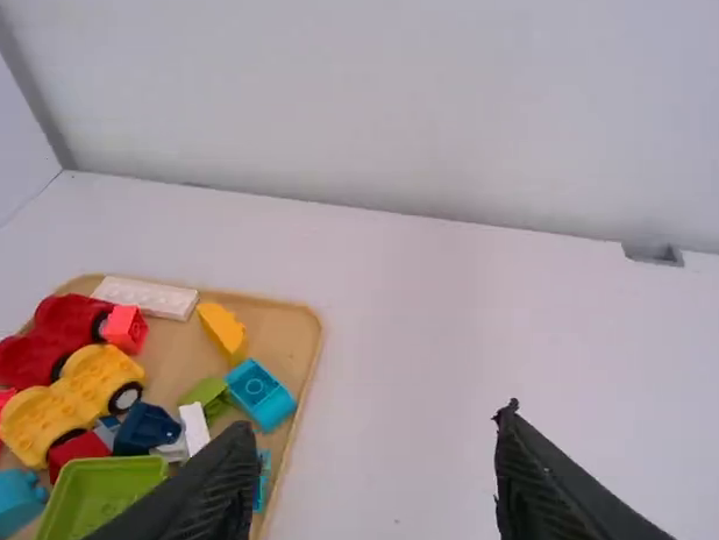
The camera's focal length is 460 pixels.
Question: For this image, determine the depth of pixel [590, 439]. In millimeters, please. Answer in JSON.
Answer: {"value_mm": 358}

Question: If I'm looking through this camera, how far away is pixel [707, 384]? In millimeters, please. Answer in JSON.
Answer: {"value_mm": 395}

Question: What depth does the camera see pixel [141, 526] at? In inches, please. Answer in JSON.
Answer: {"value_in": 2}

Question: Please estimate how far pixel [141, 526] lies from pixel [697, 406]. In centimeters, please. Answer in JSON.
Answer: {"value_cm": 46}

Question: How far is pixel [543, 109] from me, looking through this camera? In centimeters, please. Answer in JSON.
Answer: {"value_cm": 47}

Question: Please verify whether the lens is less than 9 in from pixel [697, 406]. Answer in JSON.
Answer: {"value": false}

